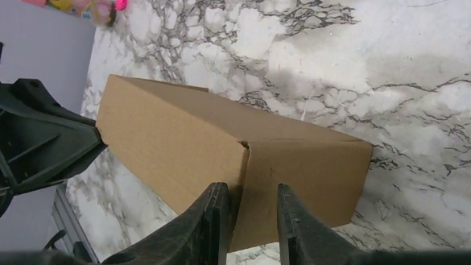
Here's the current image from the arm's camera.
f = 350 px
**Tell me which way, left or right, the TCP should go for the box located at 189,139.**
left

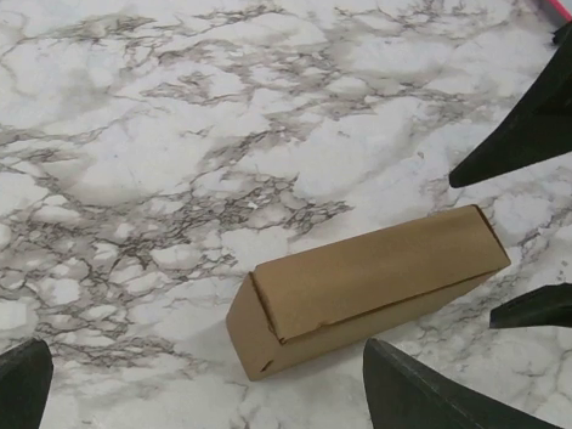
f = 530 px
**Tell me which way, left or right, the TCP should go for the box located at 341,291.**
right

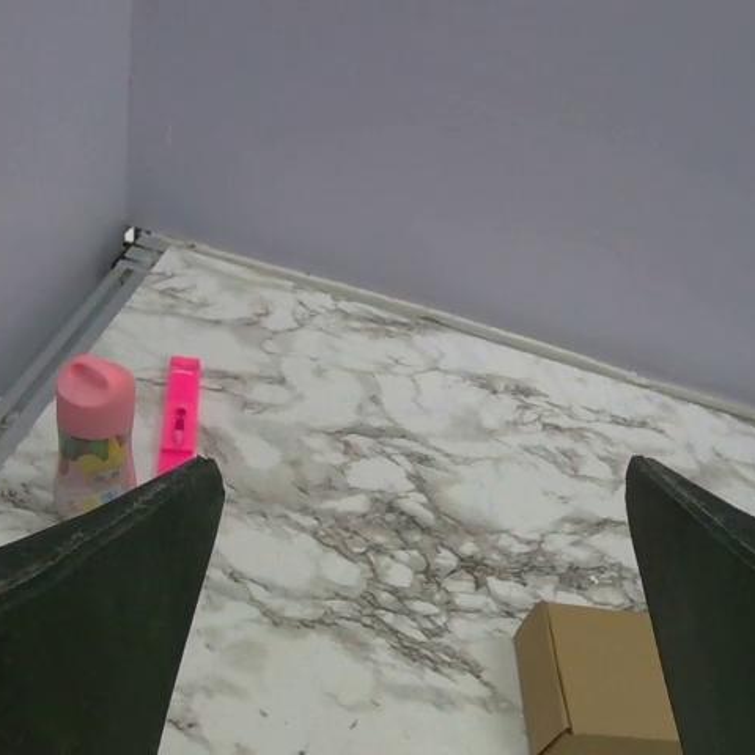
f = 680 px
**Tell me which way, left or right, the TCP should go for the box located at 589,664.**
right

